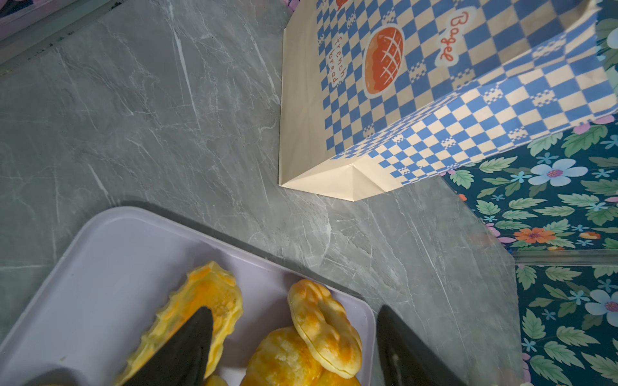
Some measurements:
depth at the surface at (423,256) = 458 millimeters.
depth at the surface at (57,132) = 203 millimeters.
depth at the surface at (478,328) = 508 millimeters.
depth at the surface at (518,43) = 117 millimeters.
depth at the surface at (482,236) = 642 millimeters.
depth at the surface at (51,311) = 175 millimeters.
